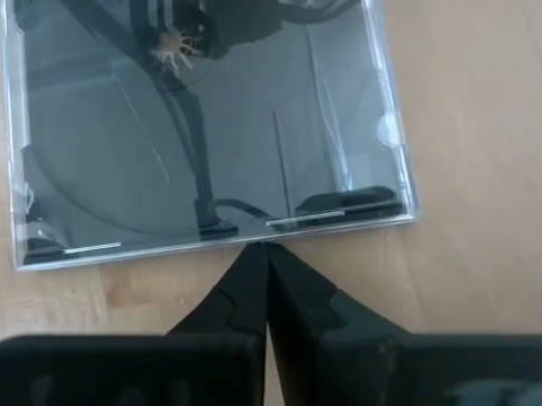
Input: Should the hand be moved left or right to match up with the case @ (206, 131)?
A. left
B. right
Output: A
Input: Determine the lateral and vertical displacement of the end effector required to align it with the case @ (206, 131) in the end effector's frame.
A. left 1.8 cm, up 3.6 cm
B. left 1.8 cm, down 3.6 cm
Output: A
